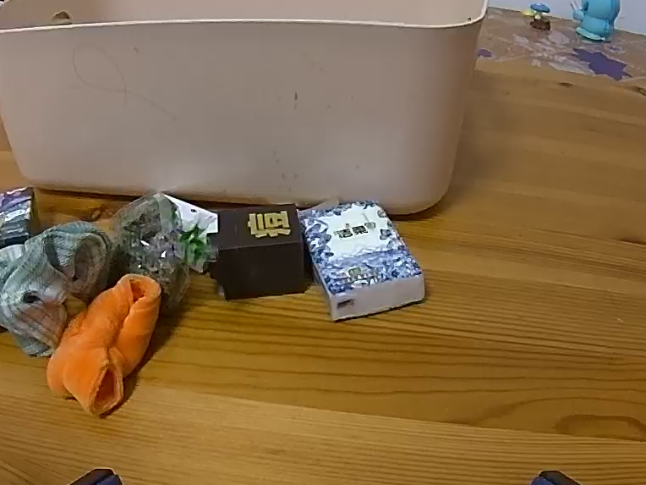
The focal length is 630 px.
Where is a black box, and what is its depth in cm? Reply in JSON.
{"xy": [261, 245], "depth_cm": 29.0}
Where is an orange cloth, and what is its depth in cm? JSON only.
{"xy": [101, 349], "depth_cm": 25.4}
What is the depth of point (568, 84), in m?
0.53
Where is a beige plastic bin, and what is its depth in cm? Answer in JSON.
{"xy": [303, 74], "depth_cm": 28.4}
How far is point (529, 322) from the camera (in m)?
0.30
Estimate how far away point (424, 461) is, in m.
0.24
